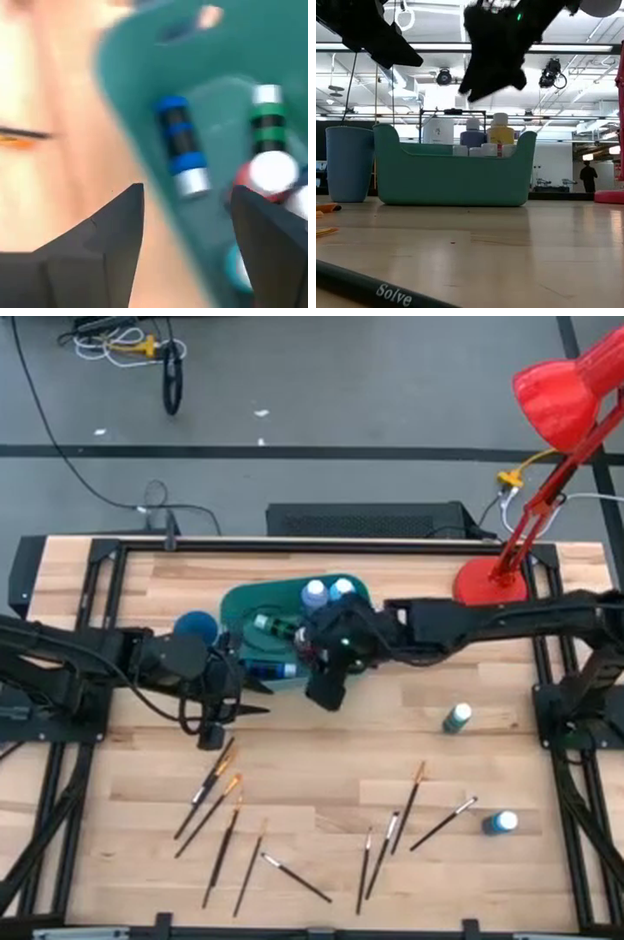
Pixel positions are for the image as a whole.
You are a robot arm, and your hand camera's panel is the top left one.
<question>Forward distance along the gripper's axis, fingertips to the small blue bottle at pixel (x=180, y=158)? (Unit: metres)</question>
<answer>0.141 m</answer>
